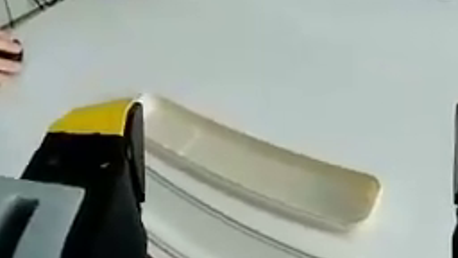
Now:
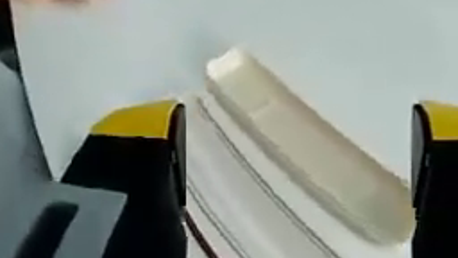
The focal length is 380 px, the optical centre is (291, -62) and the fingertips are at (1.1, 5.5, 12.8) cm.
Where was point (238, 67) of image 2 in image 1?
[153, 111]
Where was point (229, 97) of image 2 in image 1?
[154, 141]
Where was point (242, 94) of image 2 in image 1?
[165, 135]
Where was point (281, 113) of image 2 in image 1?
[208, 142]
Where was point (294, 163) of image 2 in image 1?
[233, 183]
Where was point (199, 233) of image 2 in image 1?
out of view
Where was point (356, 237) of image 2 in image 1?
[318, 231]
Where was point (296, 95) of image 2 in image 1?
[215, 122]
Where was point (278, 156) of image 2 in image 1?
[216, 181]
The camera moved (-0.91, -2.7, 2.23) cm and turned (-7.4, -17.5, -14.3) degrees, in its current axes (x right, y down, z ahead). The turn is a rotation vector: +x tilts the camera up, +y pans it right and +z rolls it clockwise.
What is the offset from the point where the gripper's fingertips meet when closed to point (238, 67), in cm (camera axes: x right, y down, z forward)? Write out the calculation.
Match in image 1: (153, 111)
Lens distortion: too large to triangulate
Estimated depth ≈ 36.1 cm
Right of the camera ≈ -5.3 cm
Down from the camera ≈ 12.8 cm
From the fingertips = (right, down, depth) − fingertips = (-5.3, 12.8, 36.1) − (1.1, 5.5, 12.8) = (-6.4, 7.3, 23.3) cm
Between the fingers? no
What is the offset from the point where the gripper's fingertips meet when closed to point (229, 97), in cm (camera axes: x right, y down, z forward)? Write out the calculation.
Match in image 1: (154, 141)
Lens distortion: too large to triangulate
Estimated depth ≈ 32.9 cm
Right of the camera ≈ -5.8 cm
Down from the camera ≈ 14.8 cm
From the fingertips = (right, down, depth) − fingertips = (-5.8, 14.8, 32.9) − (1.1, 5.5, 12.8) = (-6.9, 9.3, 20.1) cm
Between the fingers? no
